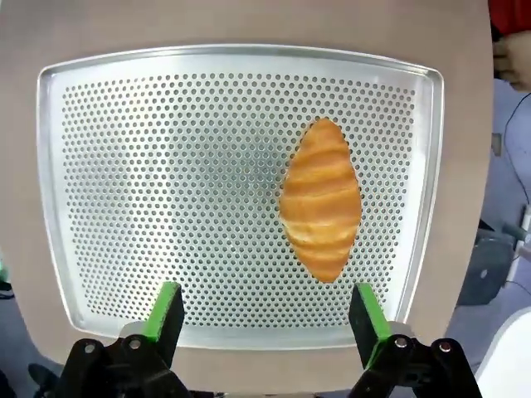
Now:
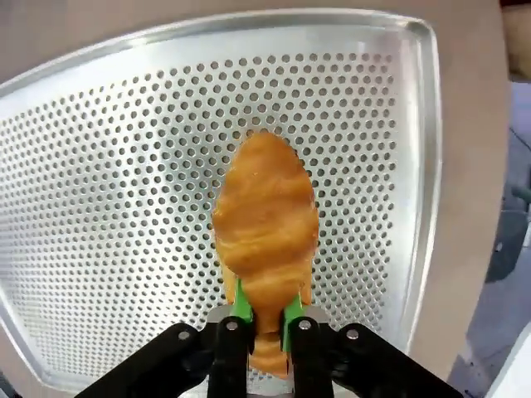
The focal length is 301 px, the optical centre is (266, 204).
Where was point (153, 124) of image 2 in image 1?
[252, 108]
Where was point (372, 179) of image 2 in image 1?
[391, 171]
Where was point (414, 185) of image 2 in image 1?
[419, 179]
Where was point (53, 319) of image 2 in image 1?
[112, 258]
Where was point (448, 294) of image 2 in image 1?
[437, 271]
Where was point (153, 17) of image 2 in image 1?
[263, 35]
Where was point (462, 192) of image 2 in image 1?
[452, 191]
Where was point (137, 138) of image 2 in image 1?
[237, 116]
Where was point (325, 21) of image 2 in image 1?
[375, 61]
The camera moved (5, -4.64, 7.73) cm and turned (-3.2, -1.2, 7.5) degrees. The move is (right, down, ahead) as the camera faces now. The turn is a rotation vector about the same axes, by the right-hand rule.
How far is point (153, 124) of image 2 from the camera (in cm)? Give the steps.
Same point in image 1: (252, 108)
Lens distortion: too large to triangulate
Estimated depth ≈ 17.0 cm
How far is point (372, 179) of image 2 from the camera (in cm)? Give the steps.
Same point in image 1: (391, 171)
Lens distortion: too large to triangulate
Estimated depth ≈ 18.9 cm
